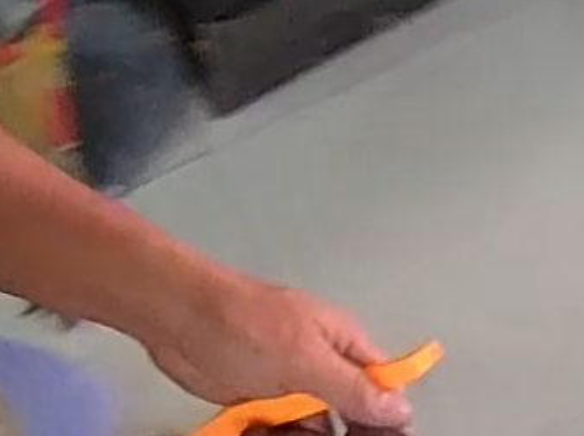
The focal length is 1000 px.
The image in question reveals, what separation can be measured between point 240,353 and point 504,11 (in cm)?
127.3

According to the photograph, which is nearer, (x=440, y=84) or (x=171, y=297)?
(x=171, y=297)

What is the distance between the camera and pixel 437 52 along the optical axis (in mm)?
1579

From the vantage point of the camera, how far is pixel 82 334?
4.566 feet

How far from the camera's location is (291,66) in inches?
61.56

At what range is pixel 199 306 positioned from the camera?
43.7 centimetres

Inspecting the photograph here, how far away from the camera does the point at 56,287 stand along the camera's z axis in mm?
461

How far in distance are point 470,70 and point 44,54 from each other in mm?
628

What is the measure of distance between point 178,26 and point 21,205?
3.690 feet

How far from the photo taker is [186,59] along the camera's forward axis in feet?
5.095

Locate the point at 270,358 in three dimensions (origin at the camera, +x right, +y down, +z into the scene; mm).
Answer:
(-10, 62, 436)

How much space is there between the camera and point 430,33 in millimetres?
1603

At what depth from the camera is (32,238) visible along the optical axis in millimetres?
449

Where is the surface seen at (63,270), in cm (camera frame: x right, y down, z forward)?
(-10.5, 2.4, 45.4)

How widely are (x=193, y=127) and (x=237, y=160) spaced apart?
8.6 cm

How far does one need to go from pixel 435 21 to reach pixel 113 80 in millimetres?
518

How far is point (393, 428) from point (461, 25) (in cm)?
126.0

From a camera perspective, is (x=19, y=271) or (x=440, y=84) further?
(x=440, y=84)

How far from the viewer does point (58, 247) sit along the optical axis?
0.451 m

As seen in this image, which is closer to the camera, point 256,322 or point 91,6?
point 256,322

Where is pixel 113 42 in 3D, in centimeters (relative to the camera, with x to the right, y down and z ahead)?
(-27.8, -27.3, 156.3)
